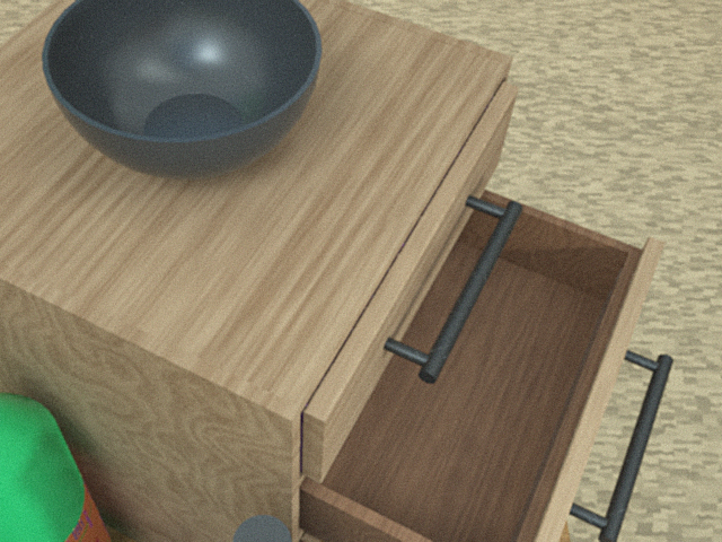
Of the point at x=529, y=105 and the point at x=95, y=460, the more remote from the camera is the point at x=529, y=105.
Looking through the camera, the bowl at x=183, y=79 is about 0.540 m away.
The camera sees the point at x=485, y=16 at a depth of 2.696 m.
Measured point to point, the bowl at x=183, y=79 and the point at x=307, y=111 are 0.082 m apart.
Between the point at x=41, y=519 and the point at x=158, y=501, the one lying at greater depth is the point at x=158, y=501.
